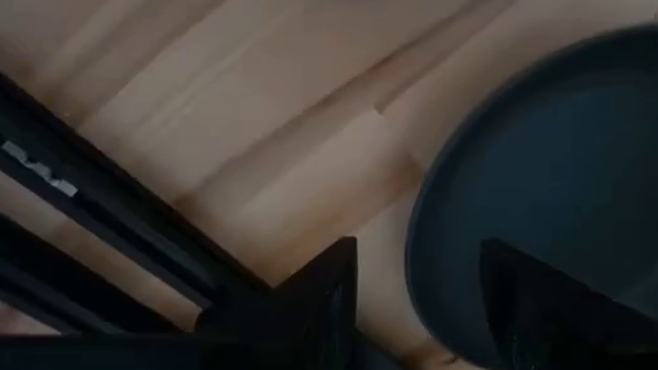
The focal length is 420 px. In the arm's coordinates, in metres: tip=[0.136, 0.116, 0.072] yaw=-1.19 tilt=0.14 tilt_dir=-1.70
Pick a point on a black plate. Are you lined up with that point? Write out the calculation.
Black plate: at (615, 164)
Where the gripper would land: (386, 147)
Offset right in the image ≈ 0.115 m
Offset up in the image ≈ -0.012 m
Image right, in the arm's axes = (cos(yaw), sin(yaw)) = (cos(-1.19), sin(-1.19)) = (0.372, -0.928)
Image up, in the arm's axes = (-sin(yaw), cos(yaw)) = (0.928, 0.372)
Move = offset right * image right + offset up * image up = 0.115 * (0.372, -0.928) + (-0.012) * (0.928, 0.372) = (0.032, -0.111) m
New position = tip + move = (0.136, 0.116) + (0.032, -0.111) = (0.168, 0.005) m
Length of the move = sqrt(0.032^2 + (-0.111)^2) = 0.116 m
Lined up (within 0.02 m)? 0.116 >= 0.02, so no
